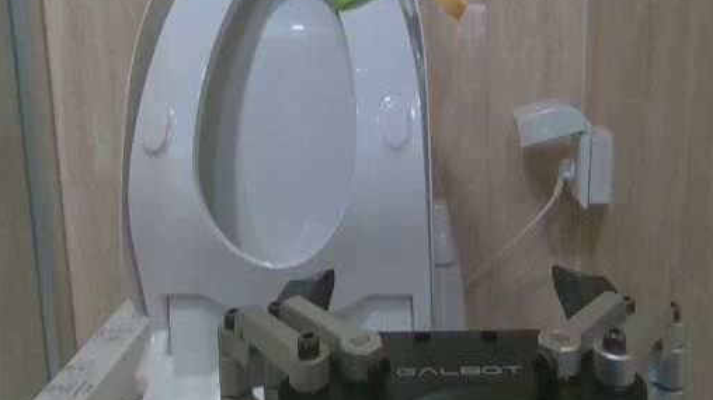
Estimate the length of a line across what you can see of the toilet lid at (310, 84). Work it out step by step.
True size ~ 36.9 cm
Edges: (127, 90), (423, 81)
Apparent size = sqrt((423 - 127)**2 + (90 - 81)**2) = 296 px
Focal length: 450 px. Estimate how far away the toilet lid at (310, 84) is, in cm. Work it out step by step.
Depth = focal length * true size / apparent size = 450 * 36.9 / 296 = 56.1 cm
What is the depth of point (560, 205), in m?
0.889
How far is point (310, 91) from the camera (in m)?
0.613
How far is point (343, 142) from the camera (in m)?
0.610
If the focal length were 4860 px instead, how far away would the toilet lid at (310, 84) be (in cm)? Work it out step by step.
Depth = focal length * true size / apparent size = 4860 * 36.9 / 296 = 605.9 cm
